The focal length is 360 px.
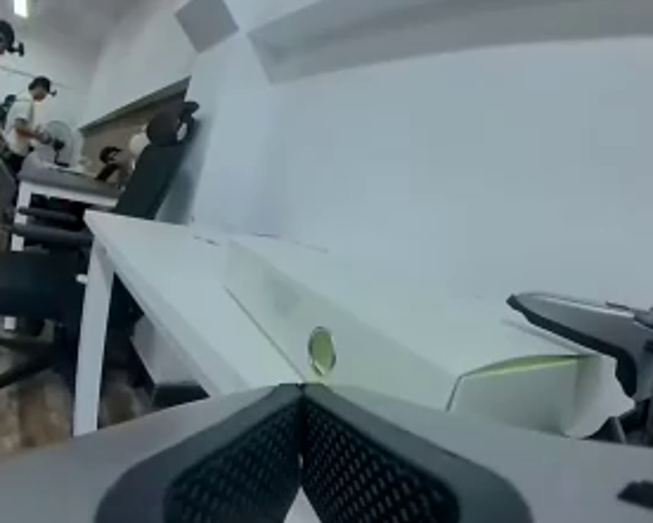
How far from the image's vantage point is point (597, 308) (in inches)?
7.78

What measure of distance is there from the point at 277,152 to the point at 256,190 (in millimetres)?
172

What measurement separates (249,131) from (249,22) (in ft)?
1.407

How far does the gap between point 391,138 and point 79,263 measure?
127.0 centimetres

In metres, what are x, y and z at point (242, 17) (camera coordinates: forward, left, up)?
(1.128, 0.308, 0.911)

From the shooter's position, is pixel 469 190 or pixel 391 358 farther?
pixel 469 190

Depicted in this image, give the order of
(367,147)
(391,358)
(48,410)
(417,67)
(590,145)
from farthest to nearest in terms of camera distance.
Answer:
(48,410)
(367,147)
(417,67)
(590,145)
(391,358)

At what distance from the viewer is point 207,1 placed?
1.107m

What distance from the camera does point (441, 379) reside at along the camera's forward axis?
15.7 cm

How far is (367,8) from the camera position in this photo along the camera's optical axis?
2.871 ft

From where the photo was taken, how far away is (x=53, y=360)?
1.170m

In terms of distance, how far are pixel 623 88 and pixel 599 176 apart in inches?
6.96

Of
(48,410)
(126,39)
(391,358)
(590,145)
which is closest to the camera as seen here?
(391,358)

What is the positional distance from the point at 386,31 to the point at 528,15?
413 millimetres

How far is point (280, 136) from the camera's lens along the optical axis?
122.8 centimetres

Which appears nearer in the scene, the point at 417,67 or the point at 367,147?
the point at 417,67

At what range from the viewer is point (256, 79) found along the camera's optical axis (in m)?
1.243

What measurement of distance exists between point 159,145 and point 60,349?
0.914 metres

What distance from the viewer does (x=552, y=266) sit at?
636 mm

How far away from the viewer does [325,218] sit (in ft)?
3.471

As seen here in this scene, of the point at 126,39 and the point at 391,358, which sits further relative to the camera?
the point at 126,39

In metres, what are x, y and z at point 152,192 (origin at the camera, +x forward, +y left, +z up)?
(1.163, 0.615, 0.232)

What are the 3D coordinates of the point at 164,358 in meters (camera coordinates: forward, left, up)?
(1.387, 0.656, -0.414)
